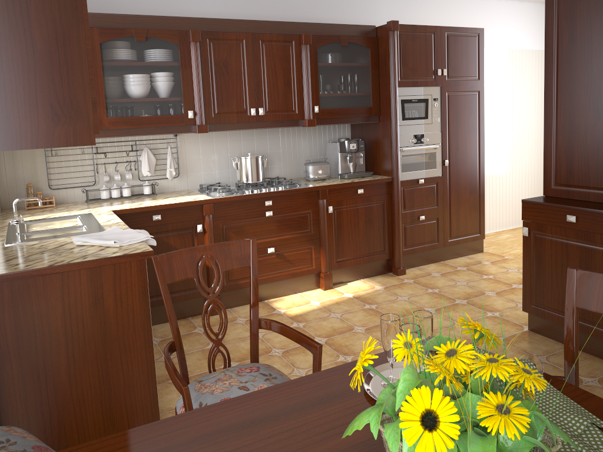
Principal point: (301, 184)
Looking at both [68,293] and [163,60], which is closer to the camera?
[68,293]

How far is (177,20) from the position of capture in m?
3.47

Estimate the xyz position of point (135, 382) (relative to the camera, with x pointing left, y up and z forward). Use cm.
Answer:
(69, -82, 216)

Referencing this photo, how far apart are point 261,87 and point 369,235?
1453 mm

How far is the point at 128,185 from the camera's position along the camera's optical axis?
3843mm

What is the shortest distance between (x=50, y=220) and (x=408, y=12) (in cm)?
360

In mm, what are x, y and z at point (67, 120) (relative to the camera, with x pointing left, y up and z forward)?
(887, 240, 1972)

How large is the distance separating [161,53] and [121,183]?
1.02m

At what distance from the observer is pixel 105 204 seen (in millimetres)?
3481

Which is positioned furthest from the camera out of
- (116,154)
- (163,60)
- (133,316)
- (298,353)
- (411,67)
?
(411,67)

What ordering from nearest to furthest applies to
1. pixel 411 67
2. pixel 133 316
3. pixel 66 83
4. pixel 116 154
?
pixel 66 83 < pixel 133 316 < pixel 116 154 < pixel 411 67

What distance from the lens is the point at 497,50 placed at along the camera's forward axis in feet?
17.9

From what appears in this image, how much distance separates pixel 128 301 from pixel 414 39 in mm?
3129

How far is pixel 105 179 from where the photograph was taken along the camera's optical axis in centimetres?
372

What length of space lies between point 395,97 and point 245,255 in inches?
108

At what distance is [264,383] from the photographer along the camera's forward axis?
4.69 ft

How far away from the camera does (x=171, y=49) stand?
11.3 ft

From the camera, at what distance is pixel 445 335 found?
3.09m

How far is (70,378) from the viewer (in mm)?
2040

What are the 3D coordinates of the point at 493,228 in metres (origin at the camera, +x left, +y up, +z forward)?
(-2.09, -0.48, 5.66)

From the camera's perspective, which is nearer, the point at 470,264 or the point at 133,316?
the point at 133,316

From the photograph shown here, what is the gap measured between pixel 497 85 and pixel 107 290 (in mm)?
4697

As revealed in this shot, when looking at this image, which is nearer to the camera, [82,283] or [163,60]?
[82,283]
